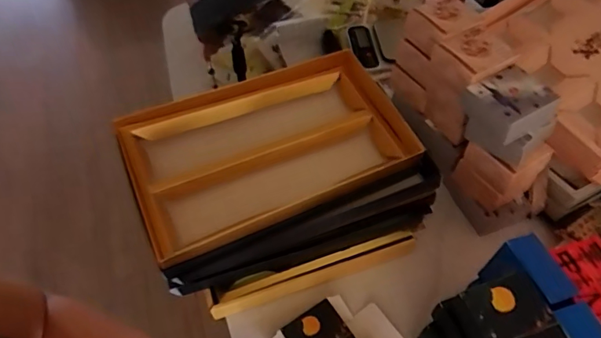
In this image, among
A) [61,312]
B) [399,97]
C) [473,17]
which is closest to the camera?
[61,312]

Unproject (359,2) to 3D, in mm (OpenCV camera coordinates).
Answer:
(133, -376, 1041)

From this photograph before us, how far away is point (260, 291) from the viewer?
0.674 meters

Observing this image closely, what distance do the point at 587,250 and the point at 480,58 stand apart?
0.287 meters

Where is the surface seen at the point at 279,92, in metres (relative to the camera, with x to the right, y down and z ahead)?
(-0.032, -0.119, 0.722)

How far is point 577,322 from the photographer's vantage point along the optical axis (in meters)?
0.515

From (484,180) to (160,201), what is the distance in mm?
477

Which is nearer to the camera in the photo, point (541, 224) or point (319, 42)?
point (541, 224)

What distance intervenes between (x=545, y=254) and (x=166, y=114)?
53.6 centimetres

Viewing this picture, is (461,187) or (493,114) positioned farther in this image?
(461,187)

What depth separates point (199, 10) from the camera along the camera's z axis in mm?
737

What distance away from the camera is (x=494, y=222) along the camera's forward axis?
76.2cm

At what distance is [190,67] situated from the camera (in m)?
1.167

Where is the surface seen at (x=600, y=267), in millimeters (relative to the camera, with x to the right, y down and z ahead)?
(368, 120, 575)

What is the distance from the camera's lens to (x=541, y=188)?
0.741 metres

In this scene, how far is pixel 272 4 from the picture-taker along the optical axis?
3.334 feet

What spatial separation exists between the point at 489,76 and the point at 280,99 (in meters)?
0.305

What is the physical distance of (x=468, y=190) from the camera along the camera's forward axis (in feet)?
2.444

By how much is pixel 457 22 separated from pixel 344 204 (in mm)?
319

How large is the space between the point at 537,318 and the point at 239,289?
39.7cm

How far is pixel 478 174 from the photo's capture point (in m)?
0.710

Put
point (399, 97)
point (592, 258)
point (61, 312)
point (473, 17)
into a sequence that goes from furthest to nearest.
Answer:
1. point (399, 97)
2. point (473, 17)
3. point (592, 258)
4. point (61, 312)

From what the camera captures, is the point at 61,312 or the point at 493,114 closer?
the point at 61,312
